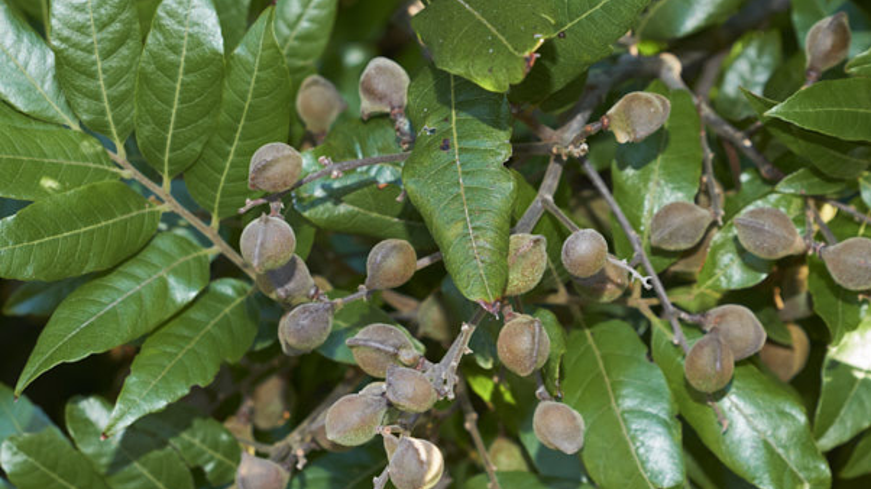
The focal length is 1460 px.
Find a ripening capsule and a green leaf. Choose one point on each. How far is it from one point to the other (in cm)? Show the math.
Ripening capsule: pixel (768, 233), depth ≈ 31.5 cm
Green leaf: pixel (462, 178), depth ≈ 28.5 cm
Gap across the image ≈ 6.5 cm
Depth gap = 31.5 - 28.5 = 3.0 cm
Distance = √(gap across the image² + depth gap²) = √(6.5² + 3.0²) = 7.2 cm
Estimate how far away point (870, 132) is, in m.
0.319
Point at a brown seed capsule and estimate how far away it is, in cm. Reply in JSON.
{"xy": [382, 349], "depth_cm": 29.7}
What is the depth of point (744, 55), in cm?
37.7
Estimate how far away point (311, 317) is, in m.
0.302
